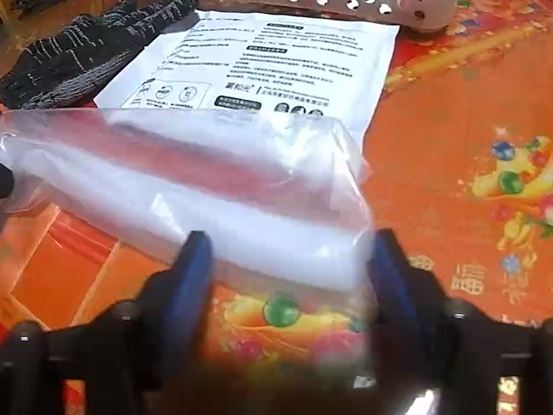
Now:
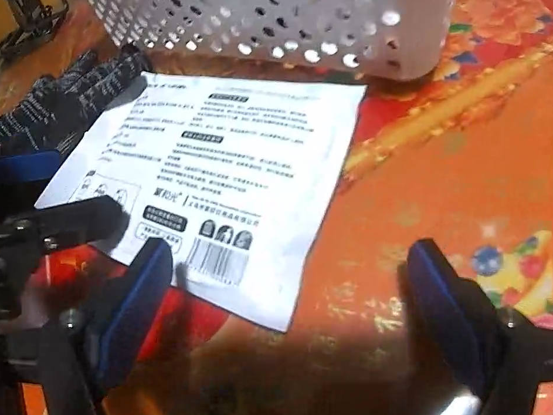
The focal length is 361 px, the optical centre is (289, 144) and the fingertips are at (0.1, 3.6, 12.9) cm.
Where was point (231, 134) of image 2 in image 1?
[294, 48]
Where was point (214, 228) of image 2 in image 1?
[288, 107]
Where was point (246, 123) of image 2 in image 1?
[306, 41]
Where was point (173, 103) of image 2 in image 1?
[233, 28]
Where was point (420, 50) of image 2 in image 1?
[440, 7]
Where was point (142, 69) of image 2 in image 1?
[194, 8]
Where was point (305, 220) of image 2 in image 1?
[363, 107]
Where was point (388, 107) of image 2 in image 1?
[412, 48]
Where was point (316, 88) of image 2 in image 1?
[359, 24]
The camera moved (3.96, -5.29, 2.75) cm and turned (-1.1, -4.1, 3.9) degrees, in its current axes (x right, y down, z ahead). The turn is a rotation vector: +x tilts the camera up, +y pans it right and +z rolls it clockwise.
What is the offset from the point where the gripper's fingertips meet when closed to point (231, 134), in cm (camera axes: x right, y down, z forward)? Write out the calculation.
Same point in image 1: (294, 48)
Lens distortion: small
With the camera's turn undone = (294, 48) rotated by (1.1, 4.1, -3.9) degrees = (313, 39)
Shift in y = 39 - 134 = -95 px
Pixels from centre = 39 - 144 = -105 px
Depth = (focal length × move down - pixels from centre × move ahead) / shift = (361 × (-5.29) - (-105) × 2.75) / (-95) = (-1909.69 - (-288.75)) / (-95) = -1620.94 / (-95) = 17.1 cm
Right of the camera = (x - centre x) × depth / focal length = (231 - 289) × 17.1 / 361 = -2.7 cm
Down from the camera = (y - centre y) × depth / focal length = (134 - 144) × 17.1 / 361 = -0.5 cm
Offset = (right, down, depth) - fingertips = (-2.7, -0.5, 17.1) - (0.1, 3.6, 12.9) = (-2.8, -4.1, 4.2) cm
Is that point where the fingertips would close? no
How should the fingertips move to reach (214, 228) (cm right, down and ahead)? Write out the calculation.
Same point in image 1: (288, 107)
Lens distortion: small
With the camera's turn undone = (288, 107) rotated by (1.1, 4.1, -3.9) degrees = (311, 99)
Shift in y = 99 - 228 = -129 px
Pixels from centre = 99 - 144 = -45 px
Depth = (focal length × move down - pixels from centre × move ahead) / shift = (361 × (-5.29) - (-45) × 2.75) / (-129) = (-1909.69 - (-123.75)) / (-129) = -1785.94 / (-129) = 13.8 cm
Right of the camera = (x - centre x) × depth / focal length = (214 - 289) × 13.8 / 361 = -2.9 cm
Down from the camera = (y - centre y) × depth / focal length = (228 - 144) × 13.8 / 361 = 3.2 cm
Offset = (right, down, depth) - fingertips = (-2.9, 3.2, 13.8) - (0.1, 3.6, 12.9) = (-3.0, -0.4, 0.9) cm
Is that point where the fingertips would close? maybe
